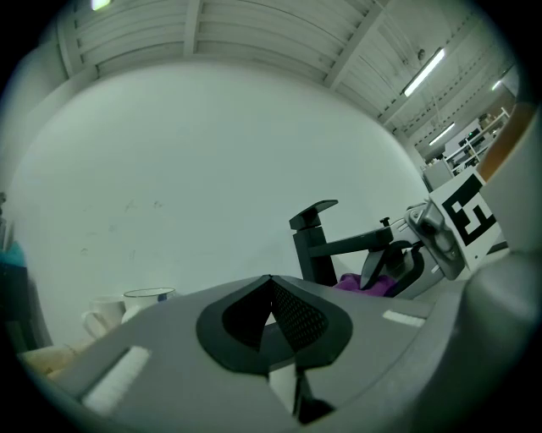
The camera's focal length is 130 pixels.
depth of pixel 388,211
18.0in or so.
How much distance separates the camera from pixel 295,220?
I'd say 8.6in.
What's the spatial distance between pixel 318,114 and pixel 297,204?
Looks like 25.2in.
